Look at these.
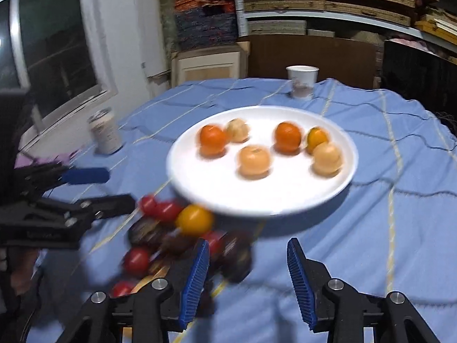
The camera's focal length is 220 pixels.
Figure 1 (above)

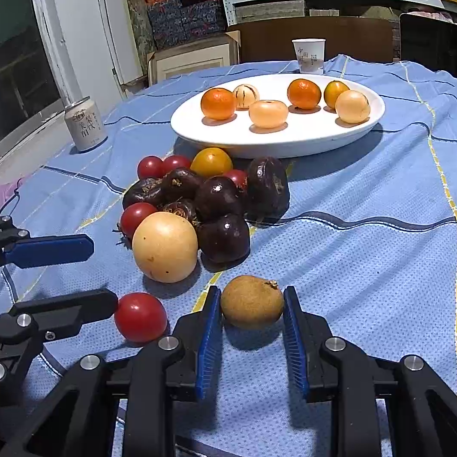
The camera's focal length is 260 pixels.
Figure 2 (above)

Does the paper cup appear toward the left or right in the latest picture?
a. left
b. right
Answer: b
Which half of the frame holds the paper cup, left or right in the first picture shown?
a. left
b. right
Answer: b
